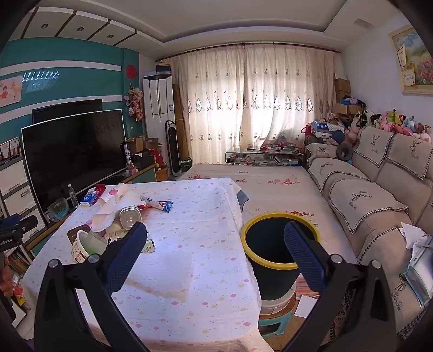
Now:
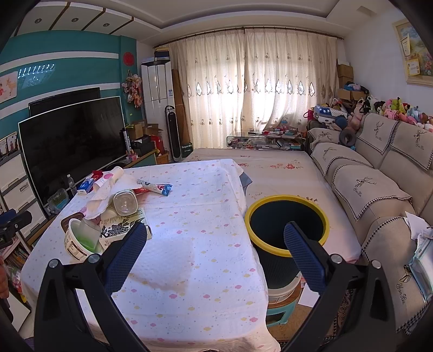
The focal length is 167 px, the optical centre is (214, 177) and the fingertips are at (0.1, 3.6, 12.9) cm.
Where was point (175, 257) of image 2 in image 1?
[176, 269]
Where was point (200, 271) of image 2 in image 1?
[199, 281]
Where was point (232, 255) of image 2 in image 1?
[228, 268]
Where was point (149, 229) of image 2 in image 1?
[152, 243]
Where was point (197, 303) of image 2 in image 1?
[196, 309]
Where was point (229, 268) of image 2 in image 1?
[226, 279]
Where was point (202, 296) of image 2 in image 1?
[201, 303]
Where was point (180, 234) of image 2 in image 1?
[180, 248]
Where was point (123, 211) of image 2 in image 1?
[128, 225]
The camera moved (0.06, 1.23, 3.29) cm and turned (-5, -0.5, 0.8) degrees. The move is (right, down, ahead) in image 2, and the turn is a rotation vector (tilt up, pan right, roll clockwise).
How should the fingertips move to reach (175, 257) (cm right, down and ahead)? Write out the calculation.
Same point in image 1: (176, 269)
Lens distortion: too large to triangulate
Depth ≈ 26.6 cm
Right of the camera ≈ -7.1 cm
Down from the camera ≈ 14.4 cm
Offset = (right, down, depth) - fingertips = (-7.1, 14.4, 26.6) - (0.1, 3.6, 12.9) = (-7.2, 10.8, 13.7) cm
Between the fingers? no
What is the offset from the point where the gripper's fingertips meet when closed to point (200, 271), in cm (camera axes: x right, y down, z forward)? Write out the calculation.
Same point in image 1: (199, 281)
Lens distortion: too large to triangulate
Depth ≈ 23.8 cm
Right of the camera ≈ -2.4 cm
Down from the camera ≈ 15.3 cm
Offset = (right, down, depth) - fingertips = (-2.4, 15.3, 23.8) - (0.1, 3.6, 12.9) = (-2.5, 11.7, 10.9) cm
Between the fingers? no
